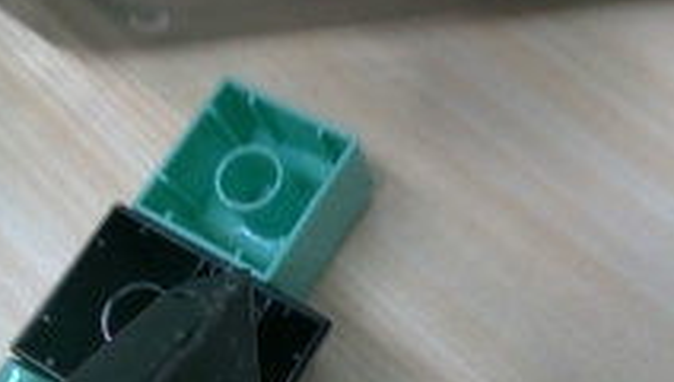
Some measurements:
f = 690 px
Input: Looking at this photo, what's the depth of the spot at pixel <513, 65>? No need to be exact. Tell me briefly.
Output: I'd estimate 16 centimeters.
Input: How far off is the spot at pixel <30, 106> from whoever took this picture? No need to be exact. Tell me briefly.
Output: 18 centimeters, roughly.
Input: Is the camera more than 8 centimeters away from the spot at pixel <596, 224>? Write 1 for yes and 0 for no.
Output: 1
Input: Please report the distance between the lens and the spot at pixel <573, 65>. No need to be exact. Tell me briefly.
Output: About 15 centimeters.
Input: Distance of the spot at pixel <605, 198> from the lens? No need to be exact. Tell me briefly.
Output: Somewhere near 14 centimeters.
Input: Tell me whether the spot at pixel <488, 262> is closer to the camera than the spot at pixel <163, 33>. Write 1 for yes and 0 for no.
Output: 1
